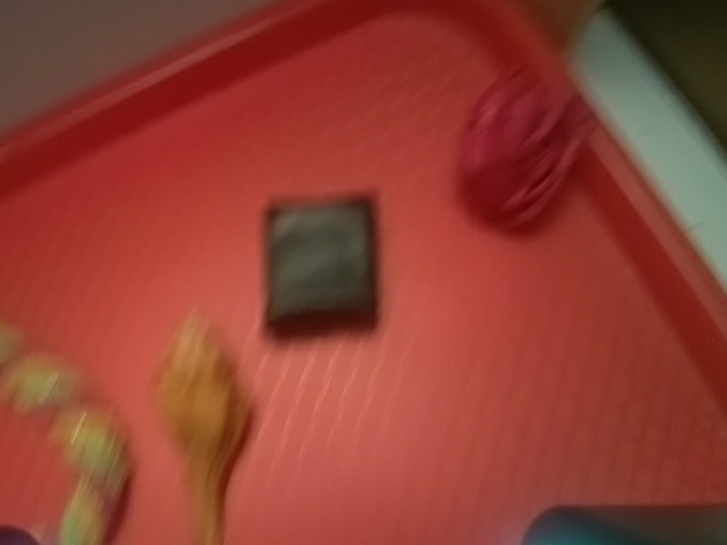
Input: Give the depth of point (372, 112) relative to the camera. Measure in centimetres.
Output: about 26.8 centimetres
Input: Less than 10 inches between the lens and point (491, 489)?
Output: yes
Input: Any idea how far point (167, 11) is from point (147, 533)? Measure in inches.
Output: about 8.2 inches
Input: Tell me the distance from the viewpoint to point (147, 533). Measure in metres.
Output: about 0.203 metres
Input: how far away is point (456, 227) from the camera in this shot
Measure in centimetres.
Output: about 25.1 centimetres
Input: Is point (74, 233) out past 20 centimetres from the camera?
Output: yes
